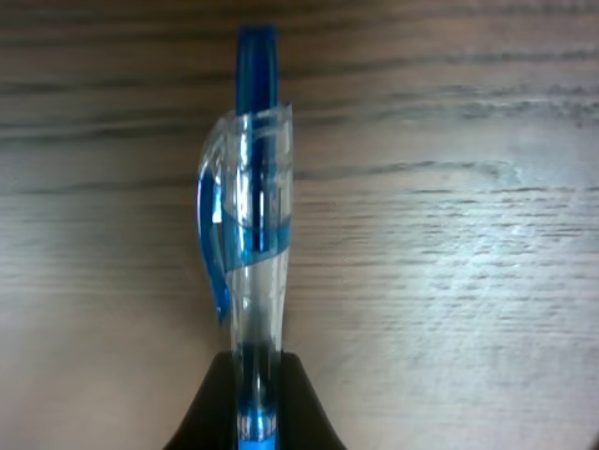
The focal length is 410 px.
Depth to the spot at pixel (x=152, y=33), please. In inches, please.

About 2.5 in.

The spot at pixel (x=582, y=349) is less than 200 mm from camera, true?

Yes.

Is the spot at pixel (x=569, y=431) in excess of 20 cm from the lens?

No.

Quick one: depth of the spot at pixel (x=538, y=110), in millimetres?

About 71 mm.

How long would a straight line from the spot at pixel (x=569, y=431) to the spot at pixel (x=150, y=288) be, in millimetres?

About 120 mm.

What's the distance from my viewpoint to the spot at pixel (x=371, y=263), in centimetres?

About 8.9 cm.

